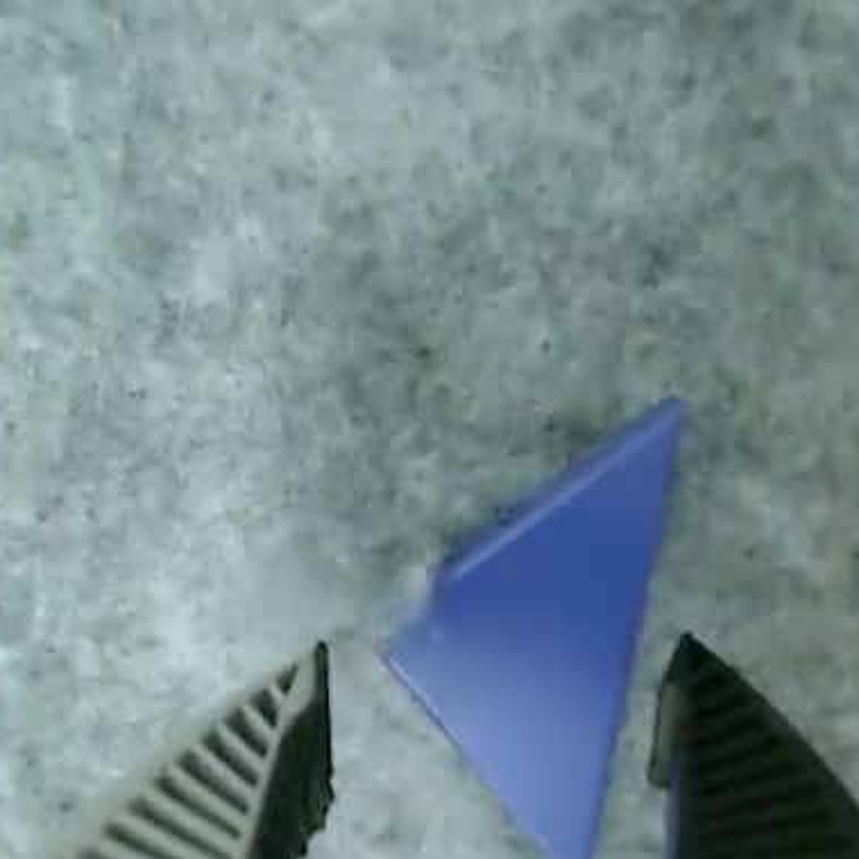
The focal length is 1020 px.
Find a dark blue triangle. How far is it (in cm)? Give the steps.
Position in the image: (547, 613)
Edge pixels: (428, 598), (636, 644)
Size in pixels = √((636 − 428)² + (644 − 598)²) = 213 px
Physical size ≈ 2.7 cm
Depth = focal length × physical size / size in pixels = 1020 × 2.7 / 213 = 12.9 cm
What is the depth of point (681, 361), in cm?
13.1
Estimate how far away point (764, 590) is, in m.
0.139
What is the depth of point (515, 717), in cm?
13.2
